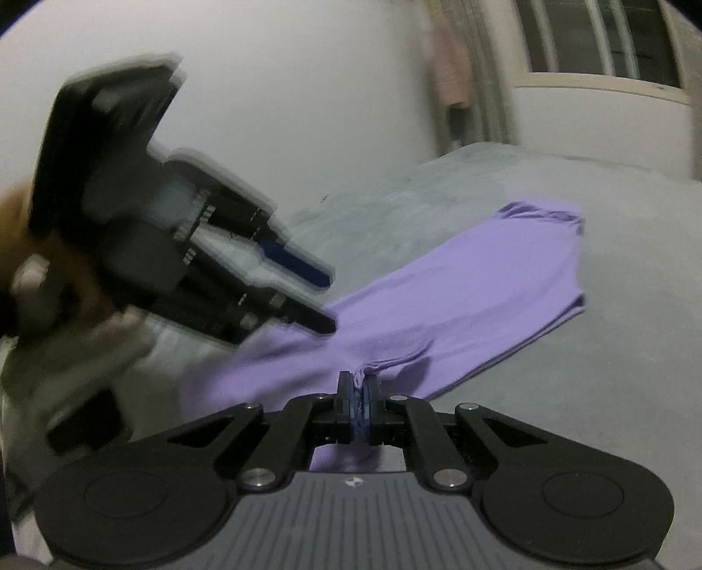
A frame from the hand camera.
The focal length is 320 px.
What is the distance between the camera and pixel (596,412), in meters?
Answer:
Approx. 0.146 meters.
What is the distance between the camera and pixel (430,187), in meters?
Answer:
Approx. 0.690 meters.
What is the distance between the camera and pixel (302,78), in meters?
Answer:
Approx. 1.273 meters.
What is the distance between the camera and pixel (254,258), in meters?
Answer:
Approx. 0.450 meters.
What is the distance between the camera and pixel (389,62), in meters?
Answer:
Approx. 1.710 meters.
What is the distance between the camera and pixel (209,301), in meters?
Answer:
Approx. 0.152 meters.
